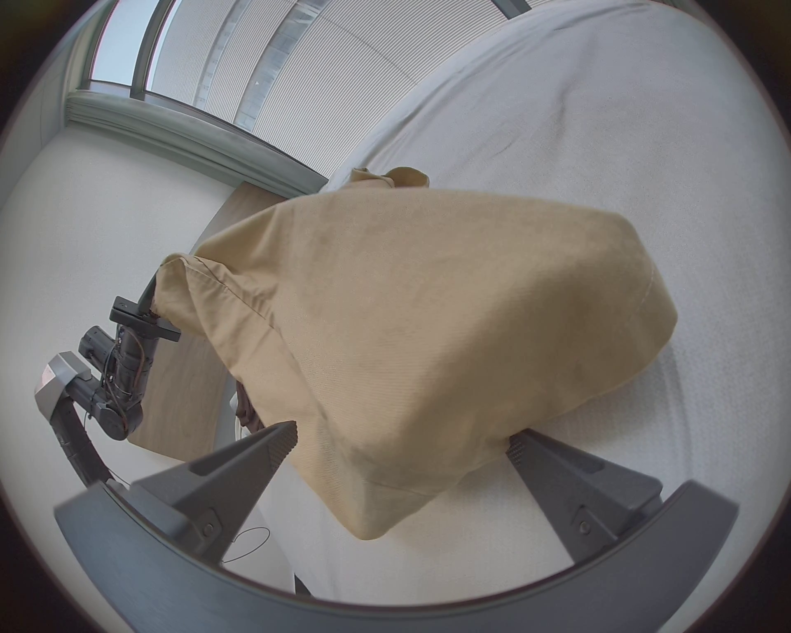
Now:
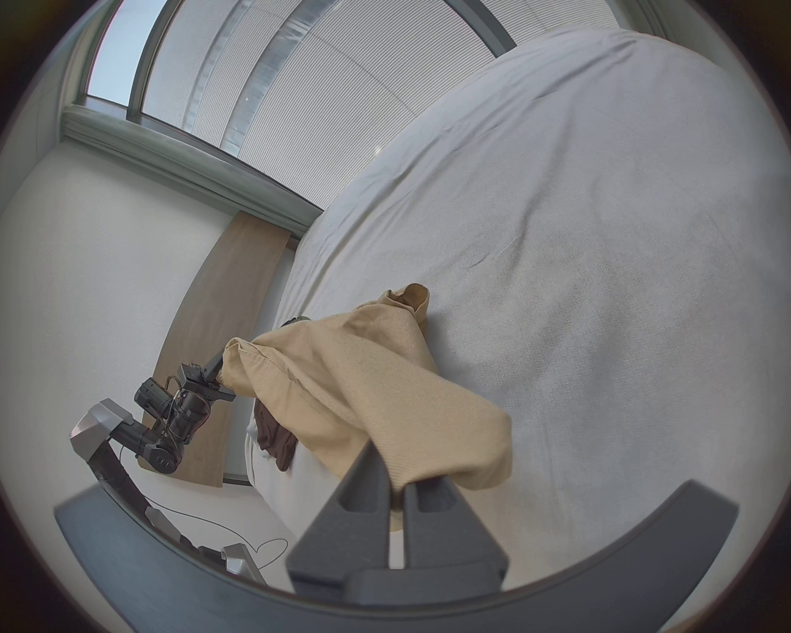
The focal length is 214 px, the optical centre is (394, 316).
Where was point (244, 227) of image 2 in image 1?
[247, 196]
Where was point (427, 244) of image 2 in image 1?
[434, 155]
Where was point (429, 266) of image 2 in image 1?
[438, 171]
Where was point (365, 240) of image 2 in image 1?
hidden
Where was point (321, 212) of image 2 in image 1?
[328, 180]
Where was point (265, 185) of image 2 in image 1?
[268, 153]
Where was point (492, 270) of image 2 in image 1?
[526, 148]
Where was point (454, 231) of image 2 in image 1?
[468, 132]
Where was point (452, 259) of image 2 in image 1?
[468, 155]
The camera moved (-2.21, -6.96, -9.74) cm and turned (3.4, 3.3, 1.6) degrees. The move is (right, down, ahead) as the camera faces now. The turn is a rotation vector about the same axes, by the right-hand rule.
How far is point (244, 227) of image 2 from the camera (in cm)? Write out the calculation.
Same point in image 1: (247, 196)
Lens distortion: too large to triangulate
Depth ≈ 112.3 cm
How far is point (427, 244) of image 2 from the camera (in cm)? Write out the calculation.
Same point in image 1: (434, 155)
Lens distortion: too large to triangulate
Depth ≈ 33.6 cm
